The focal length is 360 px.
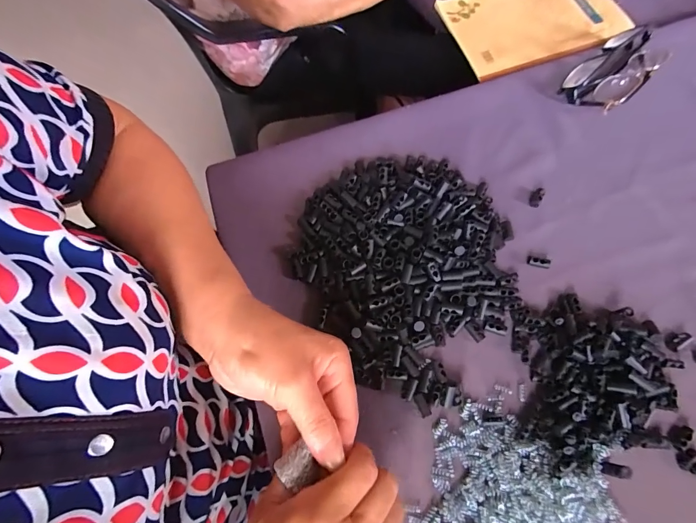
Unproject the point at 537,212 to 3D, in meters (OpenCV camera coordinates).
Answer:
(0.184, -0.047, 0.348)

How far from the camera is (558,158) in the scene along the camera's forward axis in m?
0.370

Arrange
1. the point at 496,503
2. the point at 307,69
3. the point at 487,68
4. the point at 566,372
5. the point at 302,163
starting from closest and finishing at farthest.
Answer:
1. the point at 496,503
2. the point at 566,372
3. the point at 302,163
4. the point at 487,68
5. the point at 307,69

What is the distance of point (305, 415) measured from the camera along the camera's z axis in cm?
20.9

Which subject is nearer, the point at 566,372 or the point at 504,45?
the point at 566,372

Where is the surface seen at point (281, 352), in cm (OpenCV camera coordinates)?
(-4.0, 5.5, 21.5)

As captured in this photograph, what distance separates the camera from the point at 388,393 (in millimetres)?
296

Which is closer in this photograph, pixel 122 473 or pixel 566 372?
pixel 122 473

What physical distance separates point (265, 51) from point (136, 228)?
535 mm

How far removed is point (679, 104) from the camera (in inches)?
15.18

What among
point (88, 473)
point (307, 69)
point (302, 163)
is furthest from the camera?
point (307, 69)

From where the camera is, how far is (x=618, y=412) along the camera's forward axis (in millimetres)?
265

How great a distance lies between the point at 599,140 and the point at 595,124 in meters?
0.023

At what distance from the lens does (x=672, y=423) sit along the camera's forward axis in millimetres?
277

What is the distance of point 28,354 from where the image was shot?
0.168 m

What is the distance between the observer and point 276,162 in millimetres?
377

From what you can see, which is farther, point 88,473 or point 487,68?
point 487,68

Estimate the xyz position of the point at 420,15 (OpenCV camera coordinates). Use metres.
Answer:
(0.126, -0.425, 0.618)

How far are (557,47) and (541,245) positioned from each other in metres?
0.281

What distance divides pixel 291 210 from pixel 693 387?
37.4 centimetres

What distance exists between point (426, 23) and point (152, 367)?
69.0 cm

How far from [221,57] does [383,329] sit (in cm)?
60.9

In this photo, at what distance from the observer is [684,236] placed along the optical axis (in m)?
0.334
